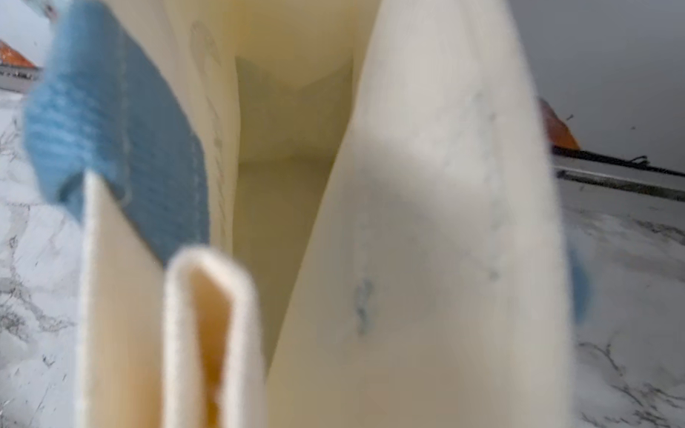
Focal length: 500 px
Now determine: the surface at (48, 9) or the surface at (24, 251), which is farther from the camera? surface at (48, 9)
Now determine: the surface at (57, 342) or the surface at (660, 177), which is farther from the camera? surface at (660, 177)
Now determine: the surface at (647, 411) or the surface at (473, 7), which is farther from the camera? surface at (647, 411)
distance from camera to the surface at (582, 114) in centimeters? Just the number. 39.9
